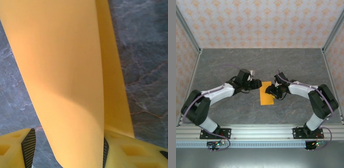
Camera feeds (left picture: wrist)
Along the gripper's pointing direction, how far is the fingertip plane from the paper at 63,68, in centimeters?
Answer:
3.0
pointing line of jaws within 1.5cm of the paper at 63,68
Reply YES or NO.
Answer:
NO
